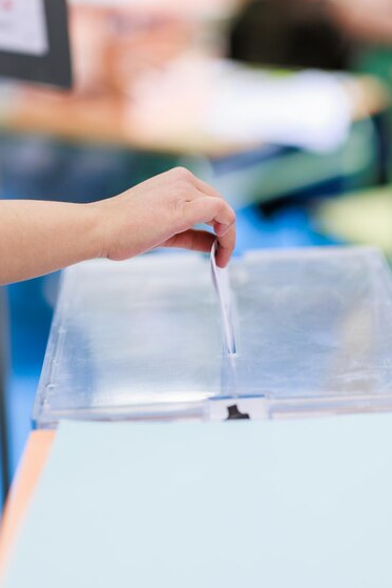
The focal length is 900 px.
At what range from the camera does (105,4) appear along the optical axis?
3.37 m

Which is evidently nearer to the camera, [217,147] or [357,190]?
[217,147]

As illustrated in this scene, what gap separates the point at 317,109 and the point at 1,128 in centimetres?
117

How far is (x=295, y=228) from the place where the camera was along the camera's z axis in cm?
357

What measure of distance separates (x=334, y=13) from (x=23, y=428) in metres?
2.37

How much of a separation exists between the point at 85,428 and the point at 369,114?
288cm

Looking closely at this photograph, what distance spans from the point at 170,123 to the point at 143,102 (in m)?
0.18

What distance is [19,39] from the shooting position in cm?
130

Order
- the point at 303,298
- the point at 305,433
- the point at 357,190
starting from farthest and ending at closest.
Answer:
1. the point at 357,190
2. the point at 303,298
3. the point at 305,433

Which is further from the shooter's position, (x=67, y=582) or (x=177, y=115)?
(x=177, y=115)

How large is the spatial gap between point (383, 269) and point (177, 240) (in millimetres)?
235

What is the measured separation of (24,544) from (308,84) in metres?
2.92

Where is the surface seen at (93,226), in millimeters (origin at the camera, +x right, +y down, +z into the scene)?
(-94, -62, 824)

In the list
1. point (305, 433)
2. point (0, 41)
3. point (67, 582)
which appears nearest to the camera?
point (67, 582)

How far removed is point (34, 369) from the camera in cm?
256

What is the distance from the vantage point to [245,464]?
2.21ft

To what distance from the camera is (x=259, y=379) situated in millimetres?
769

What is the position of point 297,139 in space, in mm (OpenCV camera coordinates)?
(358, -542, 3158)

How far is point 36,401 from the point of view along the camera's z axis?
75cm

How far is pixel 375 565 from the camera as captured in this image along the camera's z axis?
58 centimetres

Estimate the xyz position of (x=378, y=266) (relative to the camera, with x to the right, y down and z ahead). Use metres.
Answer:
(0.21, -0.03, 1.01)

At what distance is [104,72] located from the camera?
329cm

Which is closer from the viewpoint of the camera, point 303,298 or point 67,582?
point 67,582
